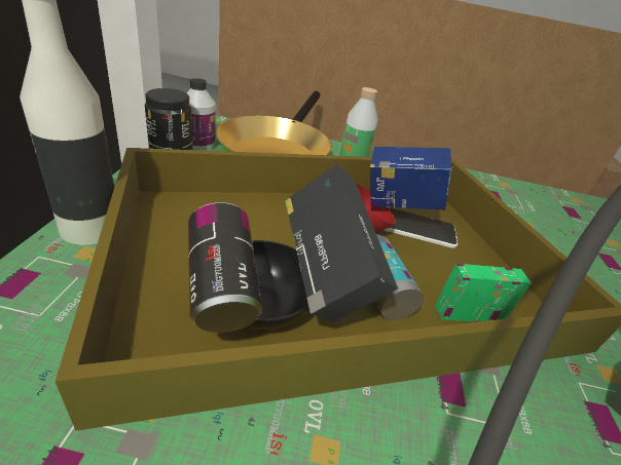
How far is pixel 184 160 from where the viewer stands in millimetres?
608

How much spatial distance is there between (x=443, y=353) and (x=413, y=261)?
0.676 feet

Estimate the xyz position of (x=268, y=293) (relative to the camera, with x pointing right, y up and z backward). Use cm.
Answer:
(-5.3, -7.7, -48.0)

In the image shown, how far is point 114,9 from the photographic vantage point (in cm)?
130.5

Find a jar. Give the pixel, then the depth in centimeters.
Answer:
[169,119], 63.6 centimeters

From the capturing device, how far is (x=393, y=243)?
24.24 inches

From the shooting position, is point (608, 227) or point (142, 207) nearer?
point (608, 227)

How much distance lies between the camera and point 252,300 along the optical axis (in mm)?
342

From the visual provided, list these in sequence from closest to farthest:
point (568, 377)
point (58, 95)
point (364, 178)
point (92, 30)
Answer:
point (58, 95) < point (568, 377) < point (364, 178) < point (92, 30)

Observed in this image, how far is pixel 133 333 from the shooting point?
0.408 meters

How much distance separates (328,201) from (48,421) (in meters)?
0.338

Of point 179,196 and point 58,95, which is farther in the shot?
point 179,196

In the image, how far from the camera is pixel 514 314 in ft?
1.723

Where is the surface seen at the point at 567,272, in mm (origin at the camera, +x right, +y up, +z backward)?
(151, -24, -221)

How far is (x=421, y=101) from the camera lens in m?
1.022

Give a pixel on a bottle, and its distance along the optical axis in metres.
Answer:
[202, 115], 0.726 metres

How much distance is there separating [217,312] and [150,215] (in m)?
0.302

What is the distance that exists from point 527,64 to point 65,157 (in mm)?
1017

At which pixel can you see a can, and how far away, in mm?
(222,269), 346 mm

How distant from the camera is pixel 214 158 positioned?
2.027ft

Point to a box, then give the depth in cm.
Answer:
(410, 178), 57.4 cm
